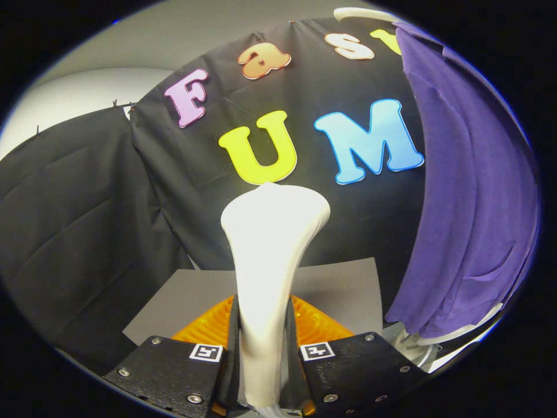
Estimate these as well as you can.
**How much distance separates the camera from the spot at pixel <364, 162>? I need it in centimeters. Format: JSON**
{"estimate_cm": 63.3}

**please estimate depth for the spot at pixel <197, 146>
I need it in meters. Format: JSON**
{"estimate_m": 0.772}

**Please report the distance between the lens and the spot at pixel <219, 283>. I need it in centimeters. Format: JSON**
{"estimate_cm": 38.5}

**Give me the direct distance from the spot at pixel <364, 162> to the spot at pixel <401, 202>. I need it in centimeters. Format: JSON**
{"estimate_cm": 22.7}

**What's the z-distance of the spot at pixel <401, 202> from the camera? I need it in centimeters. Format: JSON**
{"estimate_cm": 62.3}

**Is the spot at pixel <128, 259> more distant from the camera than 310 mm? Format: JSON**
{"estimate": true}

